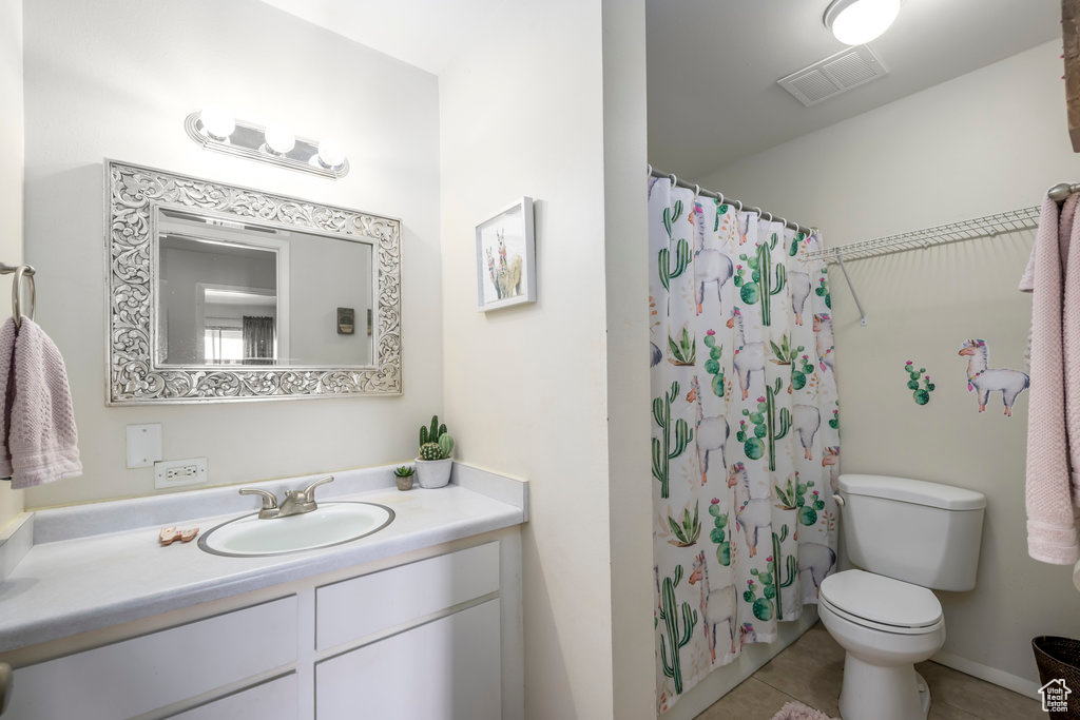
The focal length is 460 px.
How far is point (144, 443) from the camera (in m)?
1.31
